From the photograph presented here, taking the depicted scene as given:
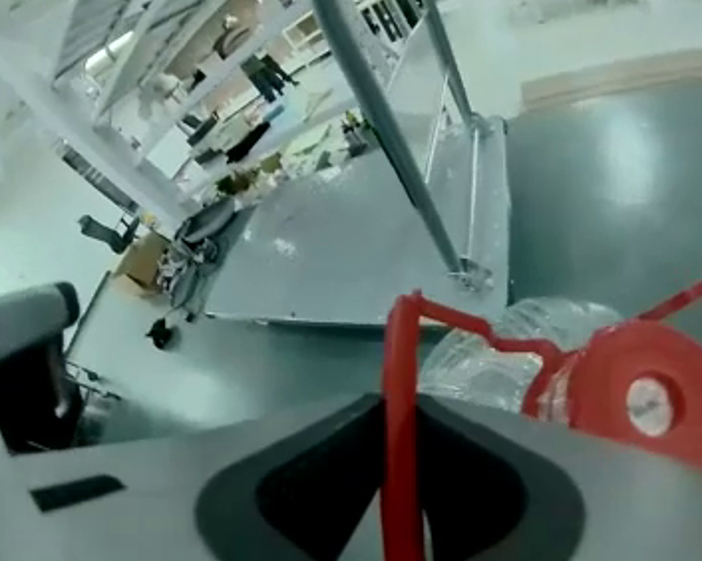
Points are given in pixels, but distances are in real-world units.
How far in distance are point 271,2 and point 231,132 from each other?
2.487 ft

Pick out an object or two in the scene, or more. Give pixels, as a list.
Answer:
- cap [653,396]
- handle [398,450]

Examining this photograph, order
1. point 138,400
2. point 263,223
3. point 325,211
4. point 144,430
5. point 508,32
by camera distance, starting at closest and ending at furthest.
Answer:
point 325,211 → point 263,223 → point 144,430 → point 138,400 → point 508,32

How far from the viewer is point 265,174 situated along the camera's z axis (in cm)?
237.5

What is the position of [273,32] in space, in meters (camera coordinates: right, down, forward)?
(-0.332, -0.942, 0.942)

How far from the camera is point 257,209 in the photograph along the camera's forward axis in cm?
134.4

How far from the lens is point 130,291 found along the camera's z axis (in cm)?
240.5

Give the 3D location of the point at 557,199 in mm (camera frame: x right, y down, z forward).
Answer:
(577, -221, 700)

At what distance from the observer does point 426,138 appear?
408mm

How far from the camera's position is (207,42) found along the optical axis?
5.626m

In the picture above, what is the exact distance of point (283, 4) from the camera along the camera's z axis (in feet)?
3.413

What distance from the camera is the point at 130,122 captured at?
4575 mm

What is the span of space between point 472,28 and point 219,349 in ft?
12.222

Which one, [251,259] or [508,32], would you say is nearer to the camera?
[251,259]

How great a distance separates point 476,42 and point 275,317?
9.904ft

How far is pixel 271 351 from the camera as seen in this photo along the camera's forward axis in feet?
3.614

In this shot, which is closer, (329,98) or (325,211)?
(325,211)

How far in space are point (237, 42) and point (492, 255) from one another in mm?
1314
